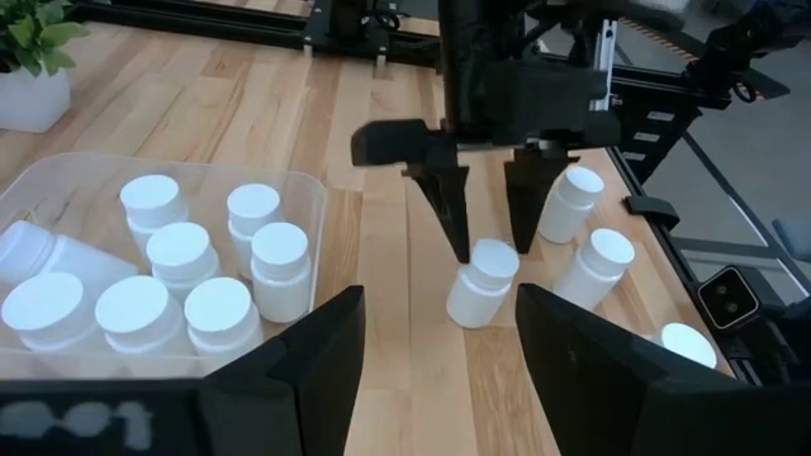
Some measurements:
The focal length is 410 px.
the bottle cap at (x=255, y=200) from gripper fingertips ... 22 cm
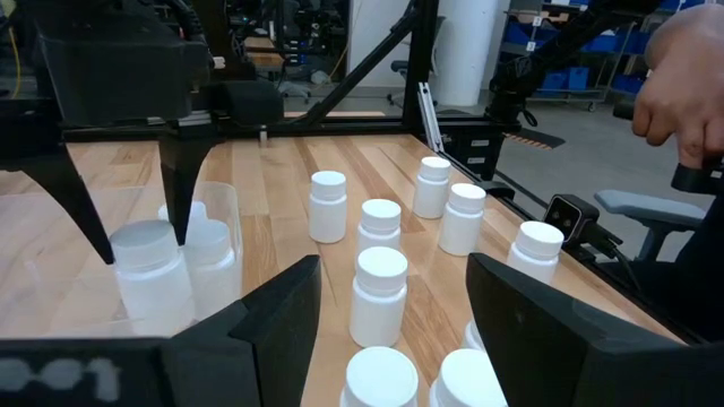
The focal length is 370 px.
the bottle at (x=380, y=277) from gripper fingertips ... 14 cm
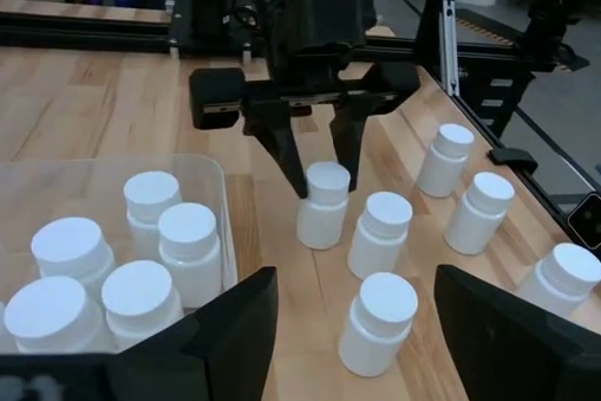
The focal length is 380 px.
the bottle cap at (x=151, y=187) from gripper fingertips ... 20 cm
